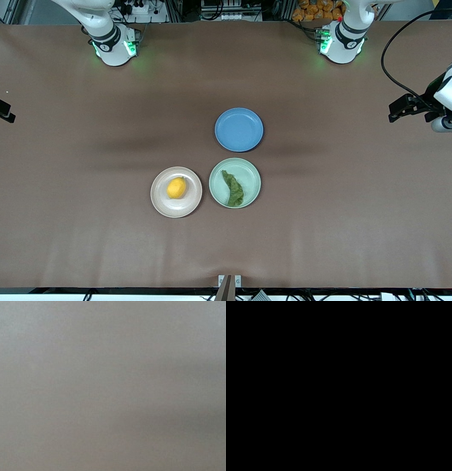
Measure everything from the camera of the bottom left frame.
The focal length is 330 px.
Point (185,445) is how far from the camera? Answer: roughly 595 millimetres
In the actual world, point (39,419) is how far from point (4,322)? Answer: roughly 174 millimetres
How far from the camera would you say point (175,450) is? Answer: roughly 595 millimetres
